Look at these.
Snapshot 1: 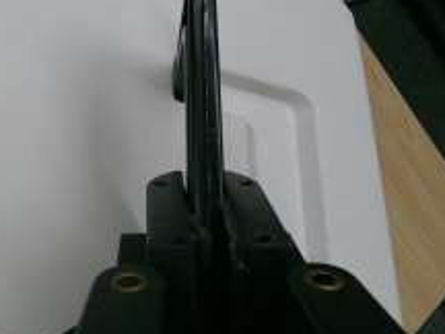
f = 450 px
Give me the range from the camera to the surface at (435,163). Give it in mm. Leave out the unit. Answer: 411
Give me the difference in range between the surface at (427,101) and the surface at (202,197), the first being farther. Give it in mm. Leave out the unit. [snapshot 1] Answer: 1467
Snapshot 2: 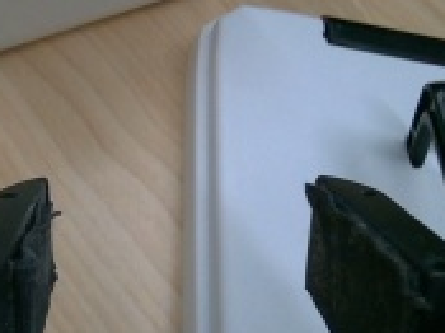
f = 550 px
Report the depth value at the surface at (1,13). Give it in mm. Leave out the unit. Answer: 208
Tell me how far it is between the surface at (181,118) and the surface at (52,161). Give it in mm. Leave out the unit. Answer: 62
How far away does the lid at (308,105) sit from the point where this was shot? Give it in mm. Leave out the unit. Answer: 238
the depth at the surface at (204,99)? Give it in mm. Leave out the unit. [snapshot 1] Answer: 100
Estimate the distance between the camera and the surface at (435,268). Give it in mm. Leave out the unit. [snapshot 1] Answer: 372
